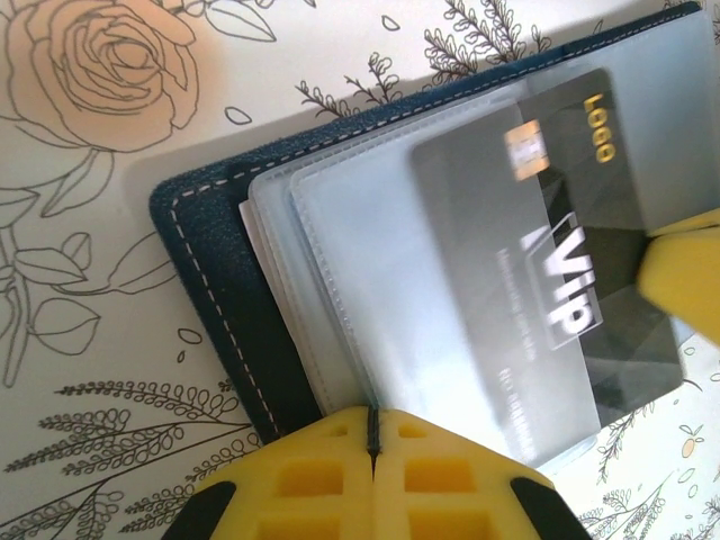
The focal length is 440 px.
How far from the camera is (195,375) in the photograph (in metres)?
0.08

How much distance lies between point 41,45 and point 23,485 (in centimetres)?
6.9

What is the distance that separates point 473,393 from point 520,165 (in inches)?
2.02

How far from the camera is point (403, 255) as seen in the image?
88 millimetres

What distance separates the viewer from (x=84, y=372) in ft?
0.24

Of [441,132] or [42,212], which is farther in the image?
[441,132]

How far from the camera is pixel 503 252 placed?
97 mm

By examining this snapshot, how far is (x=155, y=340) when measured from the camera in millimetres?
77

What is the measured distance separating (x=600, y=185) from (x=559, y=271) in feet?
0.07

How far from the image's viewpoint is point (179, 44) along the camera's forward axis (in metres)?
0.07

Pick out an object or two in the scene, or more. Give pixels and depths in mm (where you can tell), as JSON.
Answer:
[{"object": "card holder", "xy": [208, 293], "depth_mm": 77}, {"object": "clear sleeves", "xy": [360, 248]}]

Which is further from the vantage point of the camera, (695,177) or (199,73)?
(695,177)

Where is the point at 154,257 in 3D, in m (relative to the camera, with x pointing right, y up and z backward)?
(-0.036, 0.002, -0.075)

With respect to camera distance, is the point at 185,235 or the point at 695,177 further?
the point at 695,177

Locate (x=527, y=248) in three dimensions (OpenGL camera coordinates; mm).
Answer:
(37, 5, -98)

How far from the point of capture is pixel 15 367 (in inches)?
2.67

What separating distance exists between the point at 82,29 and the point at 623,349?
0.13 metres

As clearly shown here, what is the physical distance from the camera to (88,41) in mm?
66
